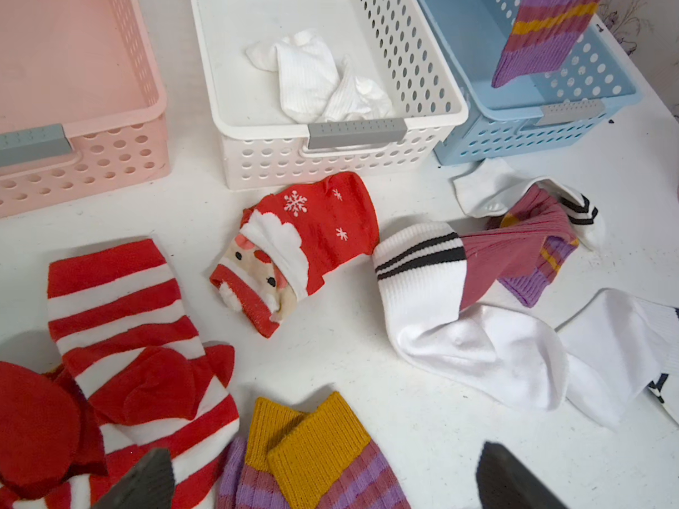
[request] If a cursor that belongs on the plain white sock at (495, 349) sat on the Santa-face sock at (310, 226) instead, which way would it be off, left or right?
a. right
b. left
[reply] b
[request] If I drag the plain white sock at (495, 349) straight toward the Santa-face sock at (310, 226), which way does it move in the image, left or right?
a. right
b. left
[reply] b
